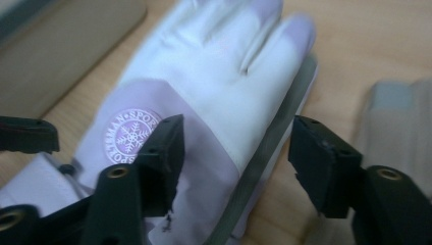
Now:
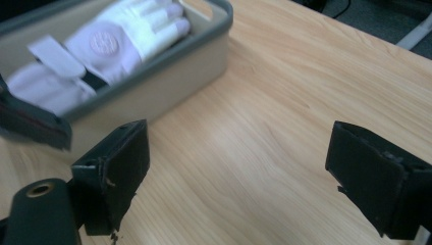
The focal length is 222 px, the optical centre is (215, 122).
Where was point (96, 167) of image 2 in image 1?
on the gripper
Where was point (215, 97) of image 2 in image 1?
[136, 43]
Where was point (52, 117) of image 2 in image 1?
moved
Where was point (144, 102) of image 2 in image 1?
[40, 60]
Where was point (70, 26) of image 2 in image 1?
out of view
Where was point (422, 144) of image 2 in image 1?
[372, 11]
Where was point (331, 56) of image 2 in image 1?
out of view
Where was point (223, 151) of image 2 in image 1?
hidden
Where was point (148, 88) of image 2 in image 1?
[34, 41]
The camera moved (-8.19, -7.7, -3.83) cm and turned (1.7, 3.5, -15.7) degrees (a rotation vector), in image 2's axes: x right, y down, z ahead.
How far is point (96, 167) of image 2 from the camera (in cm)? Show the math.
In image 1: it moves with the camera, so can't triangulate
Depth by eye: about 6.1 cm
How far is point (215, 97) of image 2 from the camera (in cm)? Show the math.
In image 1: (136, 43)
Lens distortion: small
Corrected for the turn = (136, 43) rotated by (-1.7, -3.5, 15.7) degrees = (145, 28)
Disparity in x = 145 - 215 = -70 px
Pixels from centre = 145 - 215 = -70 px
Depth = (focal length * move right - pixels from centre * move ahead) / disparity = (222 * (-8.19) - (-70) * (-3.83)) / (-70) = (-1818.18 - 268.1) / (-70) = -2086.28 / (-70) = 29.8 cm
